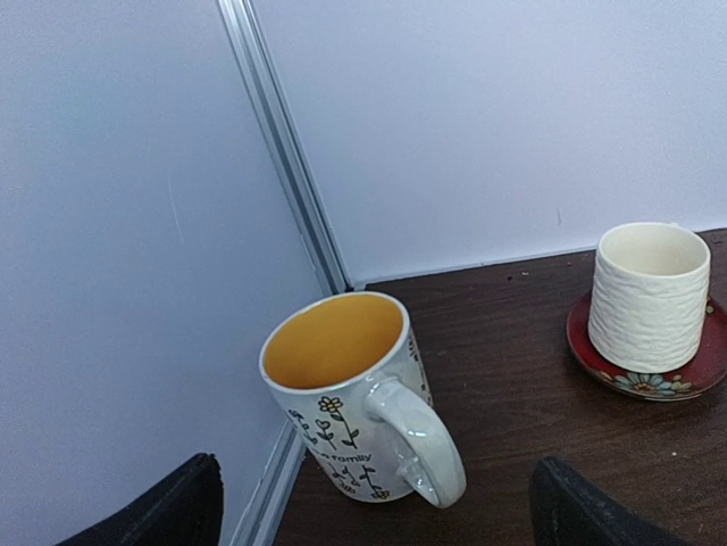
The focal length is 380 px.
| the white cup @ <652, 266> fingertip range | 0.292 m. |
